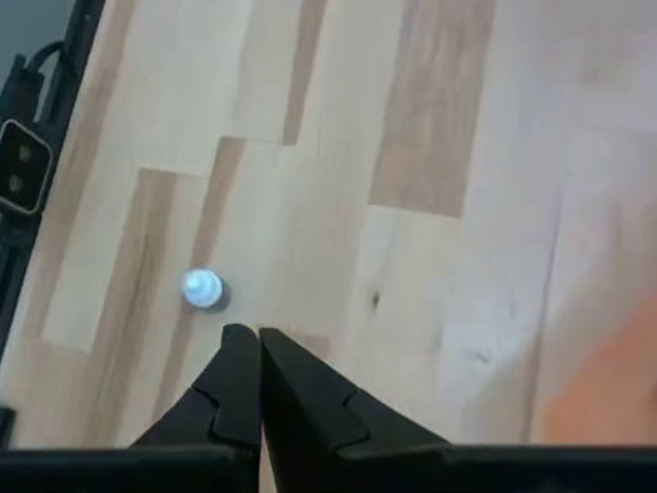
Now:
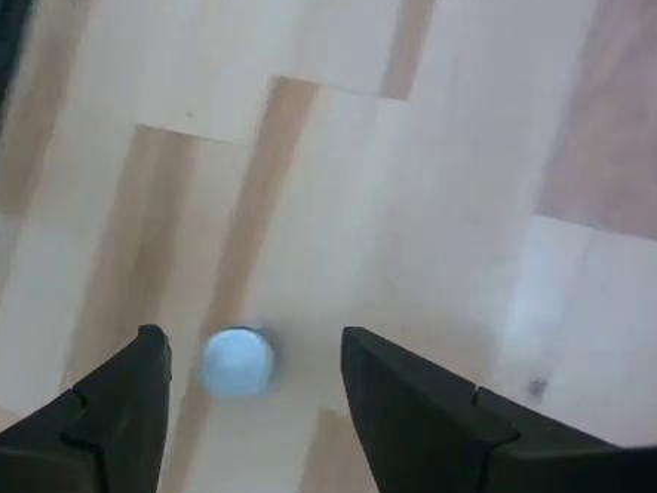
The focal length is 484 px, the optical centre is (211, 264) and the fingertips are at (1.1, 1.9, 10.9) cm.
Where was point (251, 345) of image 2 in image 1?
[212, 277]
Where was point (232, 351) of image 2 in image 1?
[200, 279]
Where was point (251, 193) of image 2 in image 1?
[209, 204]
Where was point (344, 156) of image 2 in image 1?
[262, 179]
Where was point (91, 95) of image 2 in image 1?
[111, 152]
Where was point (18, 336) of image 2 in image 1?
[70, 299]
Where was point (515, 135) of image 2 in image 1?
[354, 162]
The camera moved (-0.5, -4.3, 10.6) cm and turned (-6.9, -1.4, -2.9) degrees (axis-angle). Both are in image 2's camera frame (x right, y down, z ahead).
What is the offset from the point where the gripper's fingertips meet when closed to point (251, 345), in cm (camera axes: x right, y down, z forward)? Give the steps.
Same point in image 1: (212, 277)
Lens distortion: small
Without the rotation = (212, 277) rotated by (6.9, 1.4, 2.9) degrees = (225, 219)
Disparity in y = 219 - 345 = -126 px
Pixels from centre = 219 - 264 = -45 px
Depth = (focal length * move down - pixels from centre * move ahead) / disparity = (484 * (-4.3) - (-45) * 10.6) / (-126) = (-2081.2 - (-477)) / (-126) = -1604.2 / (-126) = 12.7 cm
Right of the camera = (x - centre x) * depth / focal length = (251 - 211) * 12.7 / 484 = 1.0 cm
Down from the camera = (y - centre y) * depth / focal length = (345 - 264) * 12.7 / 484 = 2.1 cm
Offset = (right, down, depth) - fingertips = (1.0, 2.1, 12.7) - (1.1, 1.9, 10.9) = (-0.1, 0.2, 1.8) cm
Between the fingers? no
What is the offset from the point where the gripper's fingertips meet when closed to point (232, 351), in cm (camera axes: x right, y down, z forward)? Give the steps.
Same point in image 1: (200, 279)
Lens distortion: small
Without the rotation = (200, 279) rotated by (6.9, 1.4, 2.9) degrees = (213, 220)
Disparity in y = 220 - 351 = -131 px
Pixels from centre = 220 - 264 = -44 px
Depth = (focal length * move down - pixels from centre * move ahead) / disparity = (484 * (-4.3) - (-44) * 10.6) / (-131) = (-2081.2 - (-466.4)) / (-131) = -1614.8 / (-131) = 12.3 cm
Right of the camera = (x - centre x) * depth / focal length = (232 - 211) * 12.3 / 484 = 0.5 cm
Down from the camera = (y - centre y) * depth / focal length = (351 - 264) * 12.3 / 484 = 2.2 cm
Offset = (right, down, depth) - fingertips = (0.5, 2.2, 12.3) - (1.1, 1.9, 10.9) = (-0.6, 0.3, 1.4) cm
Between the fingers? maybe
